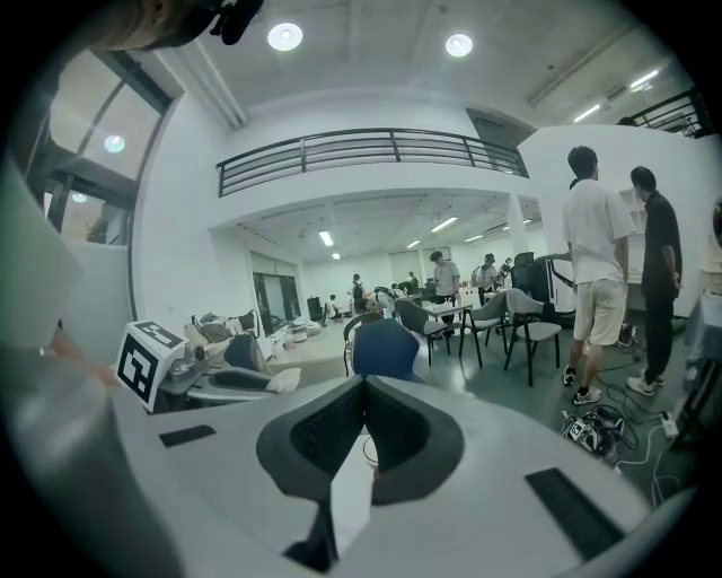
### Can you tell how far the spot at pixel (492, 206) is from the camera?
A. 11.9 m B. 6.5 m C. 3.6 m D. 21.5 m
C

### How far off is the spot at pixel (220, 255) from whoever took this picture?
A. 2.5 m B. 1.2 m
A

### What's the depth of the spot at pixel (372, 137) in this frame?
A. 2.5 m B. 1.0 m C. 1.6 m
A

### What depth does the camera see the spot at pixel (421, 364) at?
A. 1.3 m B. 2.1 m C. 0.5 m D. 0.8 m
B

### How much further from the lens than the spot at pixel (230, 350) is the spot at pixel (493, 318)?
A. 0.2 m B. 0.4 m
A

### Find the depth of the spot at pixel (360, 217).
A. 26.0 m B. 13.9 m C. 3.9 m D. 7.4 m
C

